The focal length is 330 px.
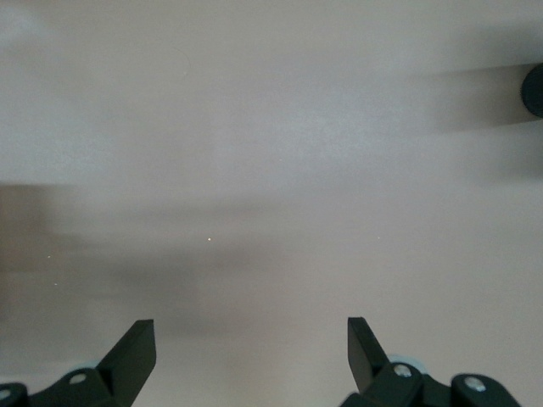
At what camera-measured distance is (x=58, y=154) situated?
59.7 centimetres

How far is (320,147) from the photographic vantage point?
1.906ft

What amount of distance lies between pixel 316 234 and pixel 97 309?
1.468 ft

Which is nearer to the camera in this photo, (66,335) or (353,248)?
(353,248)

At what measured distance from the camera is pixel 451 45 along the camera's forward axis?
551mm

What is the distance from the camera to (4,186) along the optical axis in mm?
608

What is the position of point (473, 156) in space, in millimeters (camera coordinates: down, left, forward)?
(-85, -351, 574)

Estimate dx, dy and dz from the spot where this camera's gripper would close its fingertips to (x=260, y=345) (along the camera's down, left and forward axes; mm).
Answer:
(213, 14, 469)

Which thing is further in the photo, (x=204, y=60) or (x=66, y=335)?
(x=66, y=335)

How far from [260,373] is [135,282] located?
30.0 centimetres

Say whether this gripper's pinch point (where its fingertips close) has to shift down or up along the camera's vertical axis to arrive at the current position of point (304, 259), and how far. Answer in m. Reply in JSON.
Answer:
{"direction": "down", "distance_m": 0.042}

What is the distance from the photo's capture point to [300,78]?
567mm

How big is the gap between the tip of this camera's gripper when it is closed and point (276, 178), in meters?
0.440

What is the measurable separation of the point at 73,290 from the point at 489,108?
32.86 inches

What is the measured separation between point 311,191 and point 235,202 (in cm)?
13.9

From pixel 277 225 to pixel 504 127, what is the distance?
431 mm

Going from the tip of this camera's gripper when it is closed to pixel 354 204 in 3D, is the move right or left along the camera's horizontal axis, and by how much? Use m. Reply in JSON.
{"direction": "right", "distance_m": 0.156}

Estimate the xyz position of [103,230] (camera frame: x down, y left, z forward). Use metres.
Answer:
(0.048, 0.319, 0.613)

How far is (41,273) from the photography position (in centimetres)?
62.8

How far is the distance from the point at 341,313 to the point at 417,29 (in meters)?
0.520

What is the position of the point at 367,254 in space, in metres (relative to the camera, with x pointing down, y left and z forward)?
(0.092, -0.173, 0.603)

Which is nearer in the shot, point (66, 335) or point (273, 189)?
point (273, 189)

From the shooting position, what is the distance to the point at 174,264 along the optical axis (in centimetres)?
61.7

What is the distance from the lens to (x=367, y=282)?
61.0cm

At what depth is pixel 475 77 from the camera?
557mm
